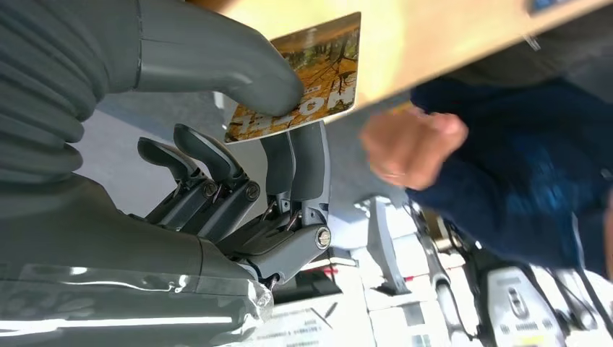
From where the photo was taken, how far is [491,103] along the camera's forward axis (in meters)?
0.598
